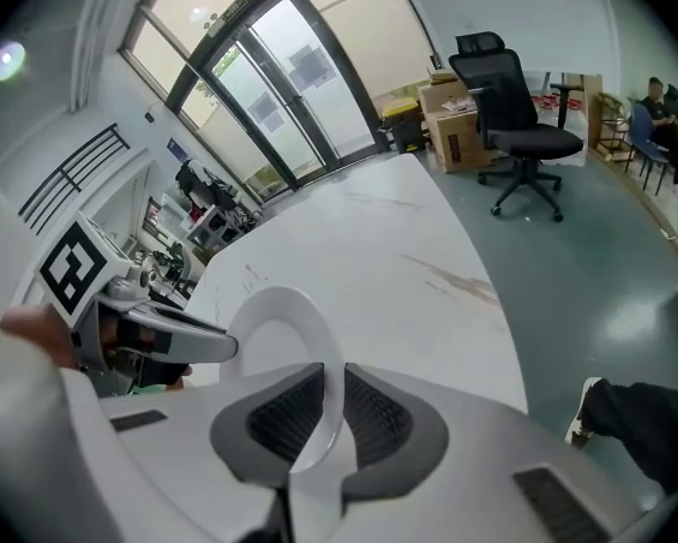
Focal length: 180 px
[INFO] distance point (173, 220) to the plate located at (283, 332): 467.6 cm.
